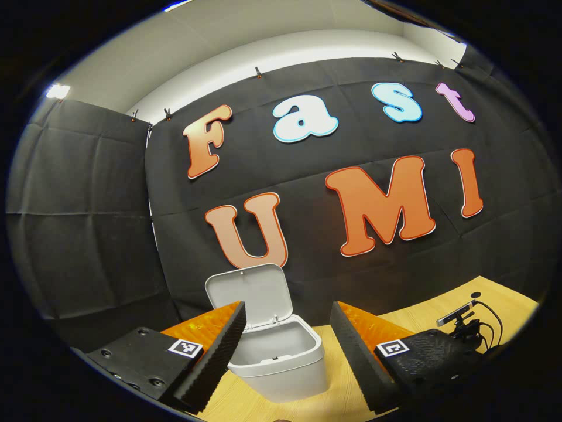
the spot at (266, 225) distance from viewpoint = 0.662 m
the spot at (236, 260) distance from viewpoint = 0.719 m
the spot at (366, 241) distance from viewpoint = 0.572 m
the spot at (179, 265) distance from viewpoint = 0.741 m
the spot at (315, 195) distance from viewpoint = 0.614 m
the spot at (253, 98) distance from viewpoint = 0.712 m
